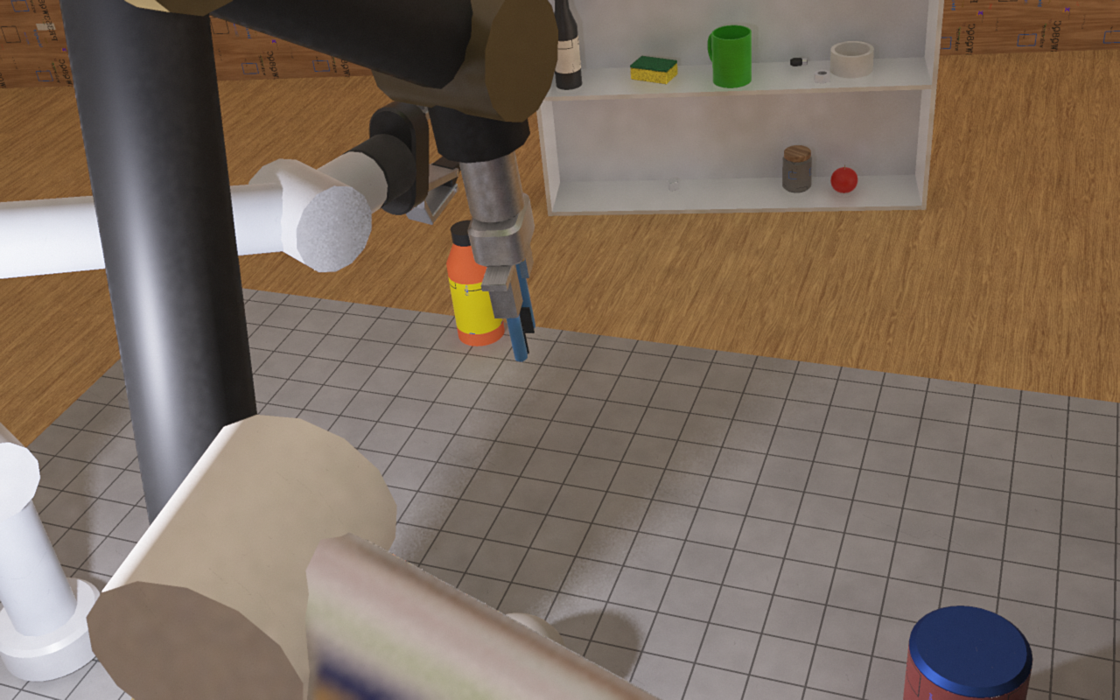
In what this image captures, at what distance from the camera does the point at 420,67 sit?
774mm

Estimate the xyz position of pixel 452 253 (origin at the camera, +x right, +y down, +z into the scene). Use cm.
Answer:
(-10.6, -9.6, 125.1)

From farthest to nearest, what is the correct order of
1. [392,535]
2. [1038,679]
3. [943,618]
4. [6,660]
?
[6,660]
[1038,679]
[943,618]
[392,535]

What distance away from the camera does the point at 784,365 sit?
4.010ft

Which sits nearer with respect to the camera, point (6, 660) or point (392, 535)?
point (392, 535)

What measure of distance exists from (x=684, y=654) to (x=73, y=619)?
1.556ft

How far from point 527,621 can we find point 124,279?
1.284 ft

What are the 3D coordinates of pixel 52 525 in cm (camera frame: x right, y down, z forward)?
(-45.4, 15.7, 112.7)

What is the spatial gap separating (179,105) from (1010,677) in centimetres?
57.6

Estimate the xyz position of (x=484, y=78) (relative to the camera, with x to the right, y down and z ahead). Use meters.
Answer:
(-0.048, -0.171, 0.792)

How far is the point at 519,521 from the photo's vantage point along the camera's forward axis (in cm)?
107.6

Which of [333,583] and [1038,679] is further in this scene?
[1038,679]

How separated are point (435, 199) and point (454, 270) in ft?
0.605

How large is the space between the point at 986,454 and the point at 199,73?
76.2 cm

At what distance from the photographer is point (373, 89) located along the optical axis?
3720 millimetres

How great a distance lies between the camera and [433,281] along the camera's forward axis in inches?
110.42

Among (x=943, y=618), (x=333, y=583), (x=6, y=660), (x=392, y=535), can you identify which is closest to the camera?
(x=333, y=583)

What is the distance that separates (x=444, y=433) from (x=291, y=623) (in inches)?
28.32

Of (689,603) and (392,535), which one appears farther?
(689,603)

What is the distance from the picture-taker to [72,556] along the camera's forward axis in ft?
3.582

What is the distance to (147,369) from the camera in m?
0.657

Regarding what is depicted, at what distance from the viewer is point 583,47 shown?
2901 mm

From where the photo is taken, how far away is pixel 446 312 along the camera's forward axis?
8.840ft
